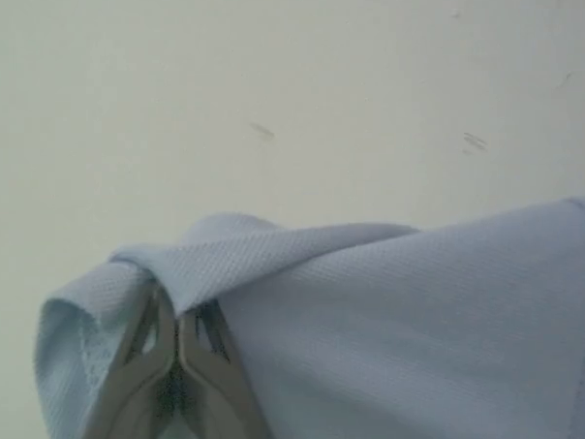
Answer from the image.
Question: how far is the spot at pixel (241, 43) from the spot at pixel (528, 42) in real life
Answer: 16.5 cm

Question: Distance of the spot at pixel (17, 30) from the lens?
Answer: 23.5 cm

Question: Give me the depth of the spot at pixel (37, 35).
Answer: 23.7 cm

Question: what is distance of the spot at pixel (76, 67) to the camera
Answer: 24.3 cm

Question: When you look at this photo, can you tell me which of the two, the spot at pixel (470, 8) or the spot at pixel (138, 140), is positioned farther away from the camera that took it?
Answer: The spot at pixel (470, 8)

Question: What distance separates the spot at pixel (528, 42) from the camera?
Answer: 30.2 cm

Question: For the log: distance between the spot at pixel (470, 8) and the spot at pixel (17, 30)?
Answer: 25.3 cm

